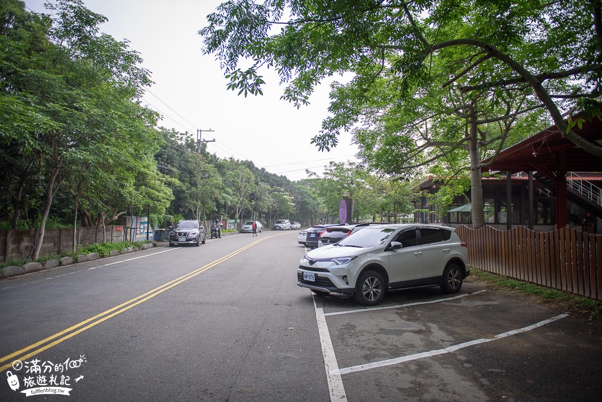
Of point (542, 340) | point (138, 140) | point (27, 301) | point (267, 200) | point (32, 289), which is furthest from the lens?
point (267, 200)

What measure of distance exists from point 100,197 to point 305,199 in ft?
186

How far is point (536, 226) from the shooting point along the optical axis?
79.4 ft

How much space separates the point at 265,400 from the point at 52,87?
1260cm

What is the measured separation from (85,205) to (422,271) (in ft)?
52.1

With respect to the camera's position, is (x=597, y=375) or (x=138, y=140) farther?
(x=138, y=140)

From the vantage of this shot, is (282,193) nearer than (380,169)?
No

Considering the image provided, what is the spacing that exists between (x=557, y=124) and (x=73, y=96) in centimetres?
1376

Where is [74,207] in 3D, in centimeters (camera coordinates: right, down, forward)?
(-1092, 29, 1766)

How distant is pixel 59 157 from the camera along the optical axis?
1332cm

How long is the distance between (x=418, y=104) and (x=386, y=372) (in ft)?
30.8

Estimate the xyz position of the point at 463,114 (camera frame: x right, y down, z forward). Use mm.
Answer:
(5545, -2963, 12531)

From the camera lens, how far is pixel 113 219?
21.1m

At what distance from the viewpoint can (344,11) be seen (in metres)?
6.50

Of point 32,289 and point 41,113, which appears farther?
point 41,113

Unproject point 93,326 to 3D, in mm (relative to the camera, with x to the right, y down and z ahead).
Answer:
(-3235, 1957, 5703)

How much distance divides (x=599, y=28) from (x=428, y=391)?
249 inches

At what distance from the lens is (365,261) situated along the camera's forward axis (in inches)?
288

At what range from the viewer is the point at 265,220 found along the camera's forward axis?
67.4 meters

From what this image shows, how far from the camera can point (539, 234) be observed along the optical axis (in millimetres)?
8977

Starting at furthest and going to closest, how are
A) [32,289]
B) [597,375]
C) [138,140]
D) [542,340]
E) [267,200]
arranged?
[267,200], [138,140], [32,289], [542,340], [597,375]

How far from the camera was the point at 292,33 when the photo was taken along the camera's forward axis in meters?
7.05

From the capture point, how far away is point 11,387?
12.1 feet
